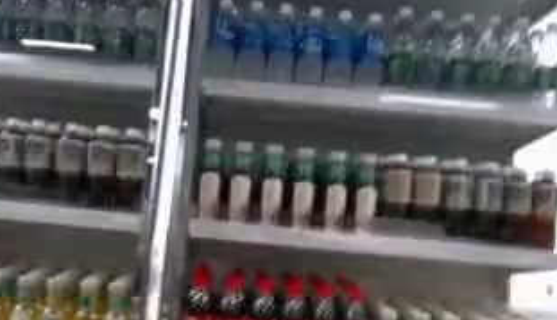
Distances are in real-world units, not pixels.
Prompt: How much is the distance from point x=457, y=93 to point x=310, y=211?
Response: My estimate is 0.46 metres.

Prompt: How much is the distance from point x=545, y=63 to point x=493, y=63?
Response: My estimate is 0.14 metres.

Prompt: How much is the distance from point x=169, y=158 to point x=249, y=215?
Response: My estimate is 0.27 metres.

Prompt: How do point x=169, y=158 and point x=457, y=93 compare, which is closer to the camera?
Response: Looks like point x=169, y=158.

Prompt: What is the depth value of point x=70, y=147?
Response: Around 1.38 metres.

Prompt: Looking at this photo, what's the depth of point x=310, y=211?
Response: Estimated at 1.42 metres.

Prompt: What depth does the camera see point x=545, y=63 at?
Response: About 1.54 metres.

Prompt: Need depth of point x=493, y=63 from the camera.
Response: It's roughly 1.51 metres from the lens.

